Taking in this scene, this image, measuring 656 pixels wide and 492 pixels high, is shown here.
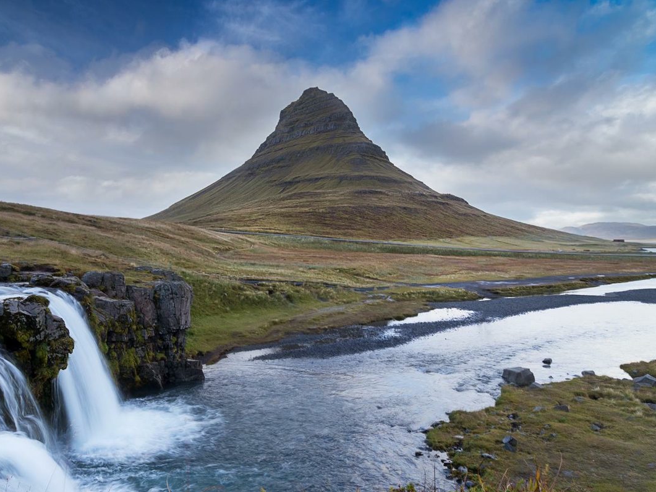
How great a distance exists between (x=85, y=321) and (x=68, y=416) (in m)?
6.55

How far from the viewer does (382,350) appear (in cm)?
3689

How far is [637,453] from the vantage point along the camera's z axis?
60.1 feet

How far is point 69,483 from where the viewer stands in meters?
14.7

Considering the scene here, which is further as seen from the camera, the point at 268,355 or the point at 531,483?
the point at 268,355

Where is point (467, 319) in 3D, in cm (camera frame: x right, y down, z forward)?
(1551, 858, 5238)

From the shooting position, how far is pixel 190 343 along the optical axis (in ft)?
113

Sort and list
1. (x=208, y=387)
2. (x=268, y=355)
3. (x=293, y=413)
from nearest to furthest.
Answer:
(x=293, y=413) → (x=208, y=387) → (x=268, y=355)

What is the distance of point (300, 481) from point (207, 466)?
3.86 meters

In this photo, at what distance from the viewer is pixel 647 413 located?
22.3m

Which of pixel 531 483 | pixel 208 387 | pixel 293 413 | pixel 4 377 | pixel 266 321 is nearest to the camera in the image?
pixel 531 483

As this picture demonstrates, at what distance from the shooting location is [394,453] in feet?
59.8

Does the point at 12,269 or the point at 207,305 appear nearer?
the point at 12,269

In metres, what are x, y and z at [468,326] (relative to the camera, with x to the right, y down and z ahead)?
(14.25, 8.62, 47.90)

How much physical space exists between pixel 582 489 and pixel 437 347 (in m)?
22.6

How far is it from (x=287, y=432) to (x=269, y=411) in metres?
2.87

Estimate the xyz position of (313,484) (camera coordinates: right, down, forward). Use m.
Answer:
(-0.61, 8.61, 15.42)

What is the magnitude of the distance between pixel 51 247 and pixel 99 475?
39.9 m

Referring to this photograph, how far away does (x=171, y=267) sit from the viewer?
2211 inches

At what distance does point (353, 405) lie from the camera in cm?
2399

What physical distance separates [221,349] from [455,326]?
82.6 feet

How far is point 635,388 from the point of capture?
2611cm
